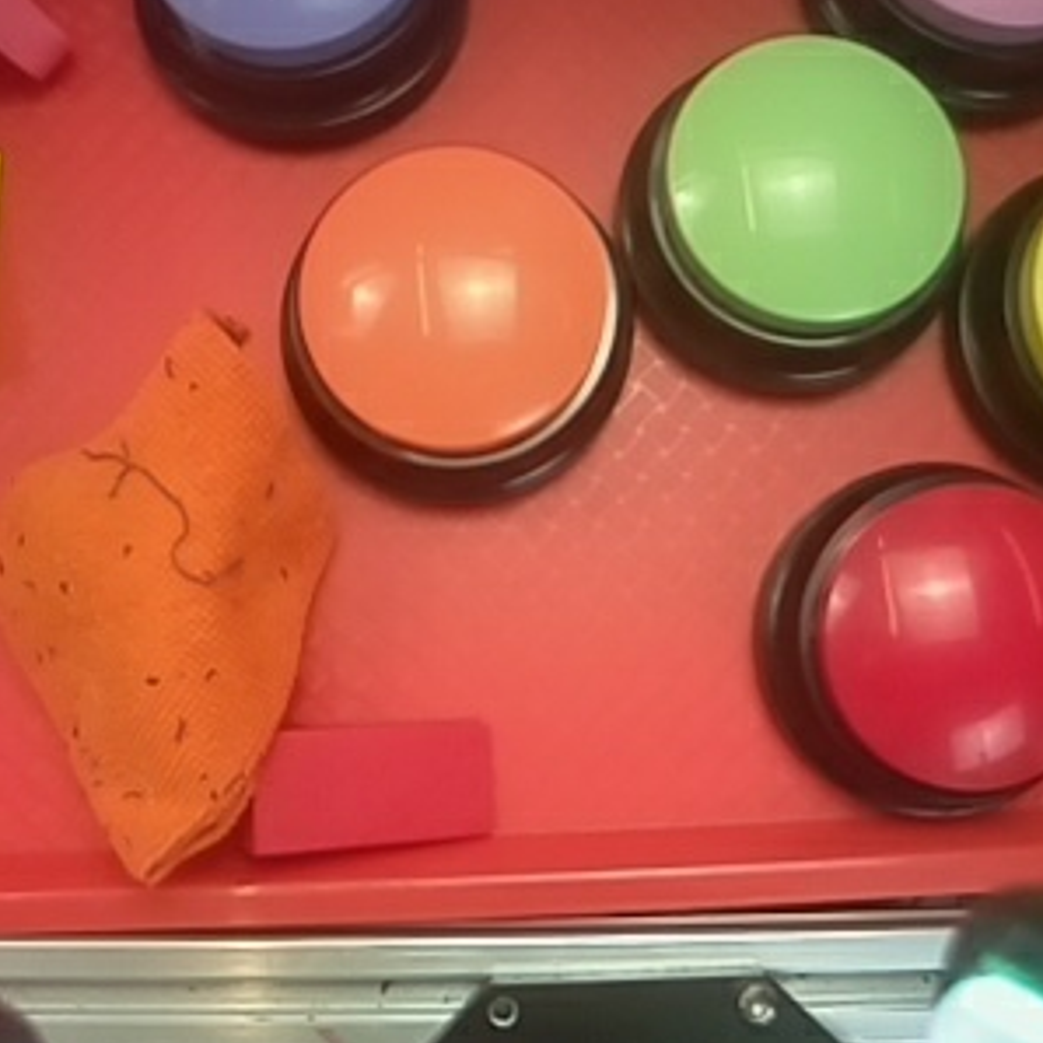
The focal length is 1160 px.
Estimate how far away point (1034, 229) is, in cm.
28.2
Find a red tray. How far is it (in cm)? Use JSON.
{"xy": [621, 799], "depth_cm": 29.7}
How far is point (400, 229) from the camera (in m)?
0.264
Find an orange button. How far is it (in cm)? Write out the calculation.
Location: (456, 309)
Endpoints: (316, 222), (602, 404)
Size in the image = √((602 − 316)² + (404 − 222)²) = 339 px
Real size ≈ 7.9 cm
Depth = focal length × real size / size in the image = 1160 × 7.9 / 339 = 27.0 cm
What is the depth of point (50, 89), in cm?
30.2
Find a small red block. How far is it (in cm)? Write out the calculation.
Location: (372, 785)
Endpoints: (367, 727), (373, 849)
Size in the image = √((373 − 367)² + (849 − 727)²) = 122 px
Real size ≈ 3.0 cm
Depth = focal length × real size / size in the image = 1160 × 3.0 / 122 = 28.5 cm
